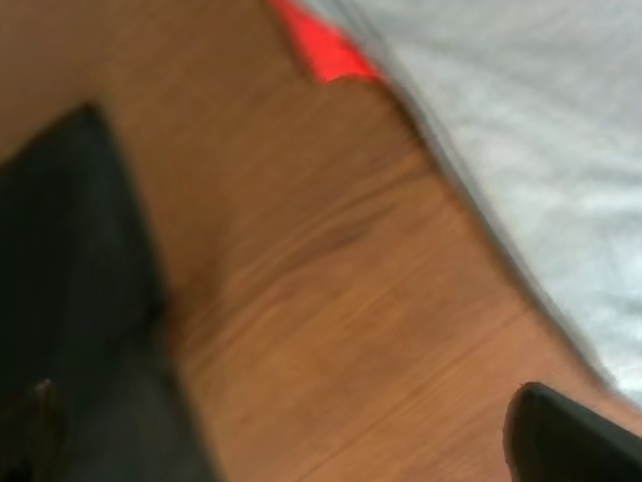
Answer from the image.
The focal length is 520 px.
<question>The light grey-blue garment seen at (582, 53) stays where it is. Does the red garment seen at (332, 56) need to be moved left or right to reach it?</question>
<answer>right</answer>
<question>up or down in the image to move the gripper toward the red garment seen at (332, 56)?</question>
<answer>up</answer>
